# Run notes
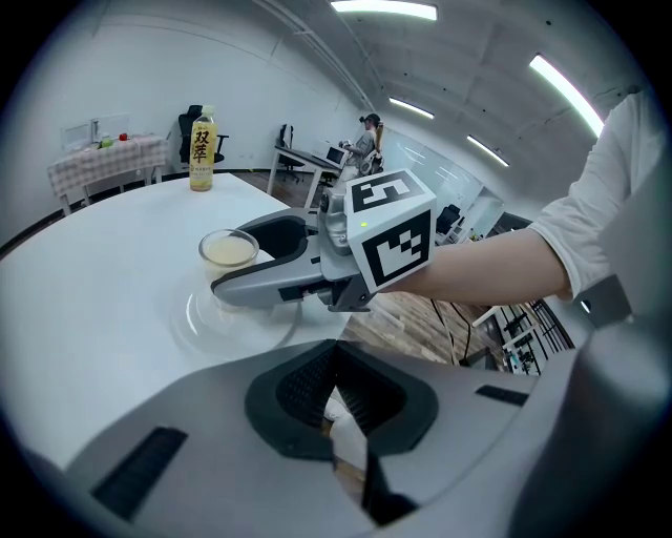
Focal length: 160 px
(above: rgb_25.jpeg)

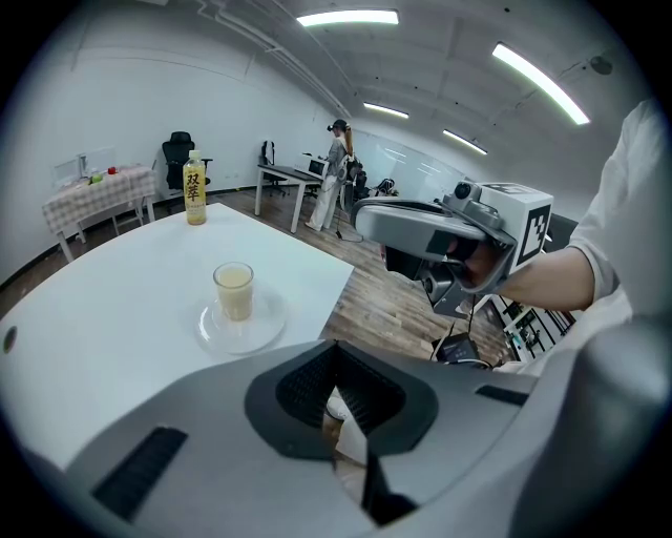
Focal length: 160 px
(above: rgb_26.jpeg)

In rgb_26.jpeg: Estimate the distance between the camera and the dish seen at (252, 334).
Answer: 21 centimetres
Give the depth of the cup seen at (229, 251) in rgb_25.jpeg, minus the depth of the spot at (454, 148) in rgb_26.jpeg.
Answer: -299 centimetres
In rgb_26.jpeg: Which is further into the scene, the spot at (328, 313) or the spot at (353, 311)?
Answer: the spot at (353, 311)
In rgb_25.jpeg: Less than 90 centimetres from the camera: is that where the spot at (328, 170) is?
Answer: no
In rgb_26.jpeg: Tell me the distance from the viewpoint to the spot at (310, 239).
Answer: 207 centimetres
